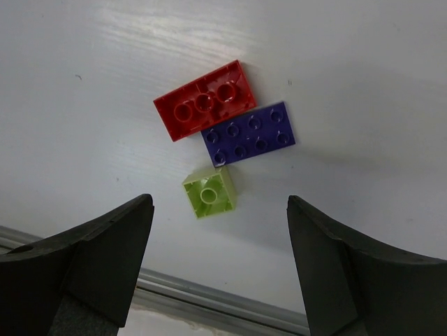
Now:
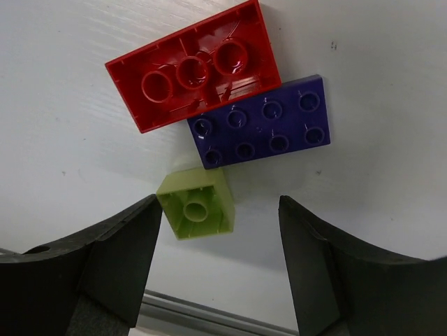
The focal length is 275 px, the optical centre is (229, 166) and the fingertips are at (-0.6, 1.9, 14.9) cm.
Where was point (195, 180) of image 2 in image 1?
[208, 173]
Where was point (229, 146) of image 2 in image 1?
[229, 149]
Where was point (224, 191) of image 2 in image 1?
[228, 181]
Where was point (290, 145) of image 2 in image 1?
[268, 146]
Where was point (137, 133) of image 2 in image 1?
[169, 145]
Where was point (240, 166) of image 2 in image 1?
[238, 164]
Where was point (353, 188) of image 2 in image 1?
[318, 177]
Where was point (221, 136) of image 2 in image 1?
[224, 142]
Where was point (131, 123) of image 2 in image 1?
[166, 139]
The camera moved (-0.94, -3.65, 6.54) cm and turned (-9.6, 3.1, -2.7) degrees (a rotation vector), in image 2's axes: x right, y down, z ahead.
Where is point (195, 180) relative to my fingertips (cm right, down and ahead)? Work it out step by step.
Same point in image 1: (208, 173)
Lens distortion: small
Without the rotation = (208, 173) rotated by (9.6, -3.1, 2.7) degrees = (193, 125)
Shift in y = 125 - 180 = -55 px
Pixels from centre = 125 - 166 = -41 px
Depth = (focal length * move down - pixels from centre * move ahead) / shift = (275 * (-3.65) - (-41) * 6.54) / (-55) = (-1003.75 - (-268.14)) / (-55) = -735.61 / (-55) = 13.4 cm
Right of the camera = (x - centre x) * depth / focal length = (195 - 229) * 13.4 / 275 = -1.7 cm
Down from the camera = (y - centre y) * depth / focal length = (180 - 166) * 13.4 / 275 = 0.7 cm
Offset = (right, down, depth) - fingertips = (-1.7, 0.7, 13.4) - (-0.6, 1.9, 14.9) = (-1.1, -1.2, -1.5) cm
If I closed now, would that point be between the fingertips? no
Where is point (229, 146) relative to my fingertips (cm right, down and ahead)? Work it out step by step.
Same point in image 1: (229, 149)
Lens distortion: small
Without the rotation = (229, 149) rotated by (9.6, -3.1, 2.7) degrees = (216, 101)
Shift in y = 101 - 146 = -45 px
Pixels from centre = 101 - 166 = -65 px
Depth = (focal length * move down - pixels from centre * move ahead) / shift = (275 * (-3.65) - (-65) * 6.54) / (-45) = (-1003.75 - (-425.1)) / (-45) = -578.65 / (-45) = 12.9 cm
Right of the camera = (x - centre x) * depth / focal length = (229 - 229) * 12.9 / 275 = 0.0 cm
Down from the camera = (y - centre y) * depth / focal length = (146 - 166) * 12.9 / 275 = -0.9 cm
Offset = (right, down, depth) - fingertips = (0.0, -0.9, 12.9) - (-0.6, 1.9, 14.9) = (0.6, -2.8, -2.0) cm
If I closed now, would that point be between the fingertips? no
